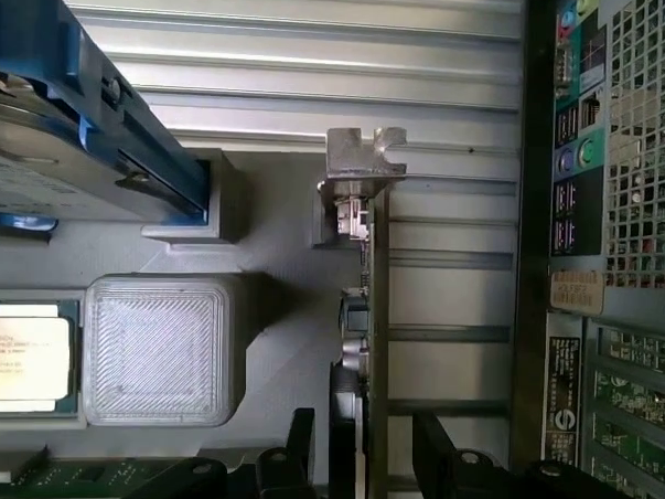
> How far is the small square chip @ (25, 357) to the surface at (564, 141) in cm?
26.9
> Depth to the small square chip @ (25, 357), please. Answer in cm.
19.4
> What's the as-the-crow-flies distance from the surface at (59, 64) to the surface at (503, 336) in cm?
22.1
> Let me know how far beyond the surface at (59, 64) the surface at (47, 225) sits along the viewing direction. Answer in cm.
13.7
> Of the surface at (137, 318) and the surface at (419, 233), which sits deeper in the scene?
surface at (419, 233)
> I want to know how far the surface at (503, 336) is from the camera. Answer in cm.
22.9
